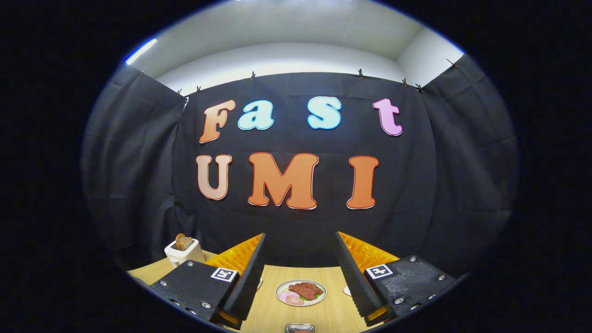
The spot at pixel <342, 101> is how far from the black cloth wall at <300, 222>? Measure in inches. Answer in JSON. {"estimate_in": 31.3}
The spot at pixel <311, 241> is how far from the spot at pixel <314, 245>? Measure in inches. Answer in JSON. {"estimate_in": 1.5}
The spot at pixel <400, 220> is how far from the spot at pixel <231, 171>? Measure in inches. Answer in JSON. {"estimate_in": 40.4}
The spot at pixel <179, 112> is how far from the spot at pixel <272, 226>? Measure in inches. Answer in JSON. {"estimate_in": 49.0}
